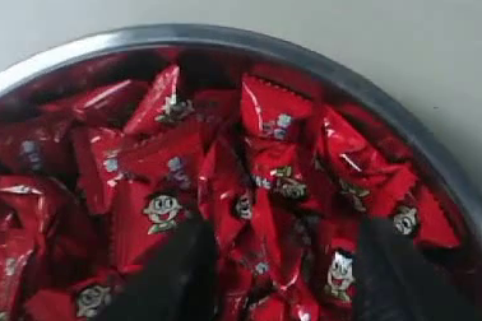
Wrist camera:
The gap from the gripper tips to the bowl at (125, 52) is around 121 millimetres.
